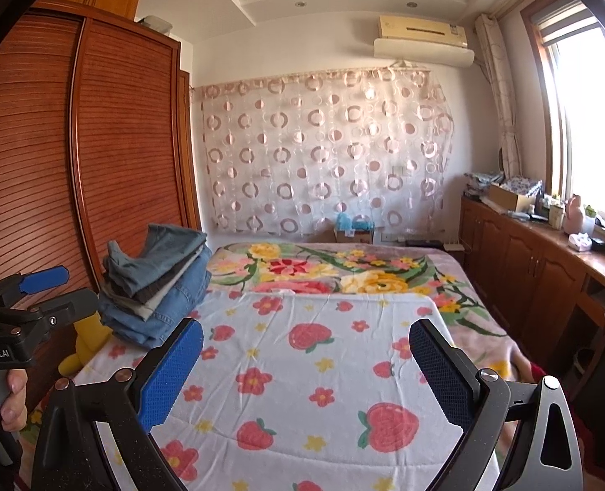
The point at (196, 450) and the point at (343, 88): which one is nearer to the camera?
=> The point at (196, 450)
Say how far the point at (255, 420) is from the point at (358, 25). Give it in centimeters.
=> ~257.8 cm
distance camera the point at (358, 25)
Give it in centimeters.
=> ~173.1 cm
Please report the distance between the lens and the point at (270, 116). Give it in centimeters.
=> ~212.6 cm
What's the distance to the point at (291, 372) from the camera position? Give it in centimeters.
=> ~40.1 cm
